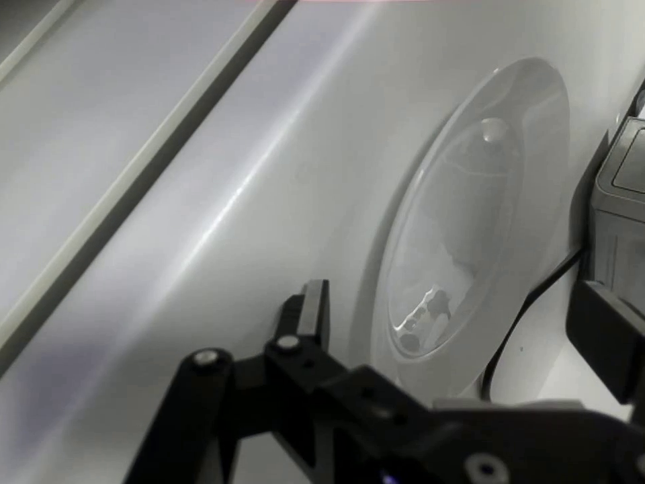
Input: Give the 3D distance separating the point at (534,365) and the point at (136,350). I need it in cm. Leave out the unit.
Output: 47.3
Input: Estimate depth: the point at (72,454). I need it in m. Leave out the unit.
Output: 0.118
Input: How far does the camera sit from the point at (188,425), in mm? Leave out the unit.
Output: 89
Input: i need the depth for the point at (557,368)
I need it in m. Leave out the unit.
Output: 0.575
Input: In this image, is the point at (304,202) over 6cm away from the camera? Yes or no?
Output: Yes
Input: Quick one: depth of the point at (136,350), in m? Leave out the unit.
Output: 0.121
